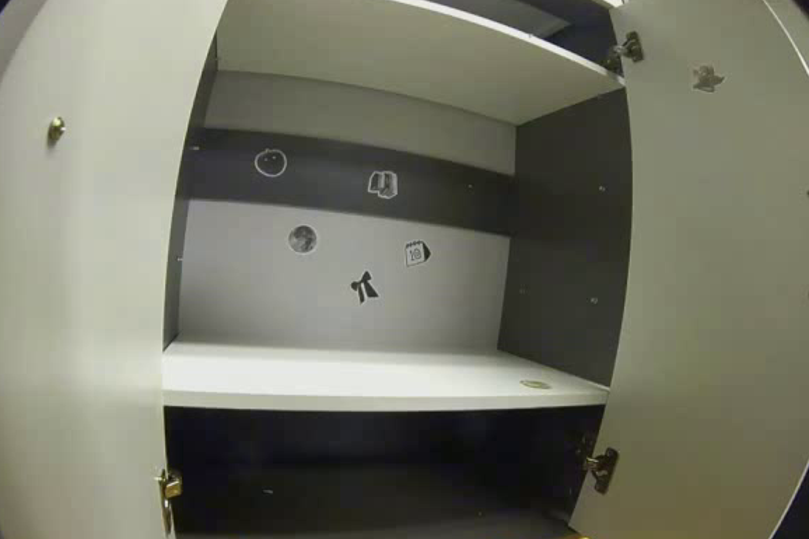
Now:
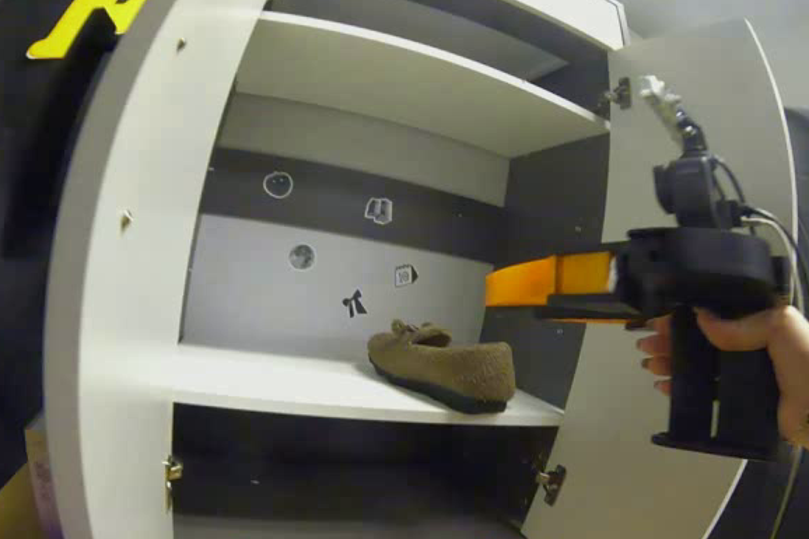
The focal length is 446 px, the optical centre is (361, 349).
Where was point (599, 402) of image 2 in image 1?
[649, 377]
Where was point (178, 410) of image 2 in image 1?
[170, 415]
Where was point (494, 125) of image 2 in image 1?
[498, 88]
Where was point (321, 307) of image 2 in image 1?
[327, 293]
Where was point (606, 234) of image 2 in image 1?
[635, 190]
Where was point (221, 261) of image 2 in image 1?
[214, 249]
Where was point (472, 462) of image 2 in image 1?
[508, 455]
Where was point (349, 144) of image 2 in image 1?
[343, 116]
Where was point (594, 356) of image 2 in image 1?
[636, 324]
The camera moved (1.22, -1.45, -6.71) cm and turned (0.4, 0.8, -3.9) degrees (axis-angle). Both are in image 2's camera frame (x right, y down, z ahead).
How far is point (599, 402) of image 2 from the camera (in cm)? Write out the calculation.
Same point in image 1: (649, 377)
Lens distortion: too large to triangulate
Estimated depth ≈ 46.0 cm
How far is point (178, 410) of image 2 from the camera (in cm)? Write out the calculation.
Same point in image 1: (170, 415)
Lens distortion: too large to triangulate
Estimated depth ≈ 63.2 cm
